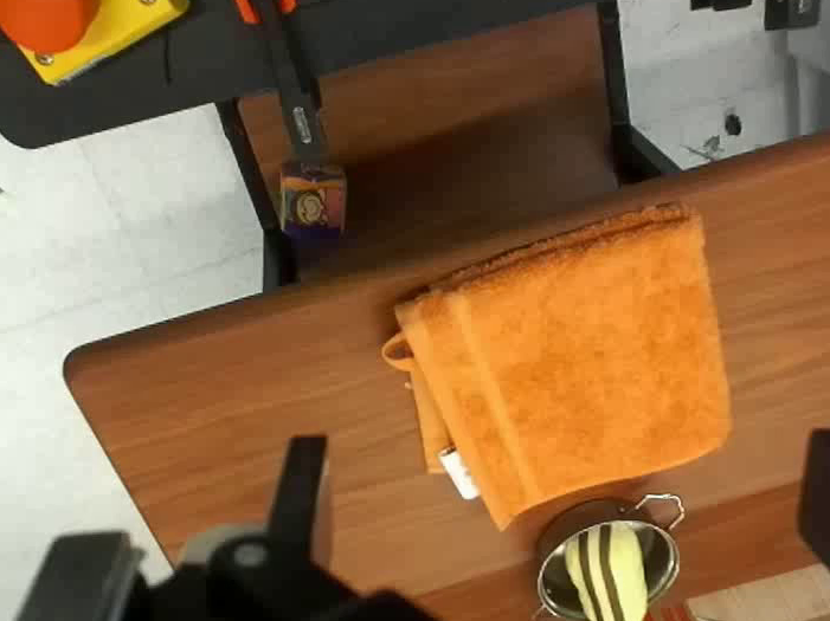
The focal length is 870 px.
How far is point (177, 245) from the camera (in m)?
1.284
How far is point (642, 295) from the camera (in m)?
0.503
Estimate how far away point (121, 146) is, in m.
1.187
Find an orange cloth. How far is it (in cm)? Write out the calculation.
Position in the image: (586, 373)
Endpoints: (420, 421), (717, 314)
Size in pixels = √((717 − 420)² + (421 − 314)²) = 316 px
True size ≈ 19.4 cm
Distance from the camera = focal length × true size ÷ size in pixels = 870 × 19.4 ÷ 316 = 53.4 cm
